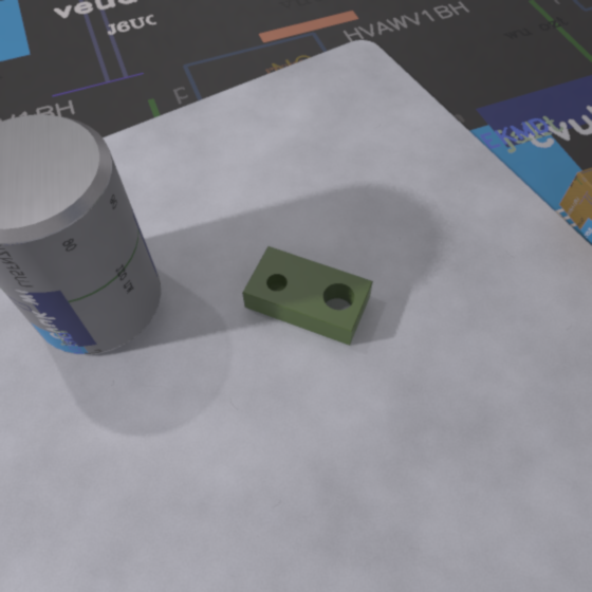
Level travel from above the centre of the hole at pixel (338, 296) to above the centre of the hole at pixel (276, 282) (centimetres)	3.6 cm
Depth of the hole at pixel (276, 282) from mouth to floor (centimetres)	0.9 cm
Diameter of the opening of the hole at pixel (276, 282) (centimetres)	1.2 cm
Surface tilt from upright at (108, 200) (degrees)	0 degrees
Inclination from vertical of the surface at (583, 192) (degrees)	0 degrees
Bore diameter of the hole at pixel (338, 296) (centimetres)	1.8 cm
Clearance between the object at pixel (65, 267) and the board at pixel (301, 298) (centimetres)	4.9 cm
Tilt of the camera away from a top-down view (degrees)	32 degrees
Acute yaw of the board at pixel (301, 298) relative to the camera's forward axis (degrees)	66 degrees
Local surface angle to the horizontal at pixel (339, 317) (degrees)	0 degrees
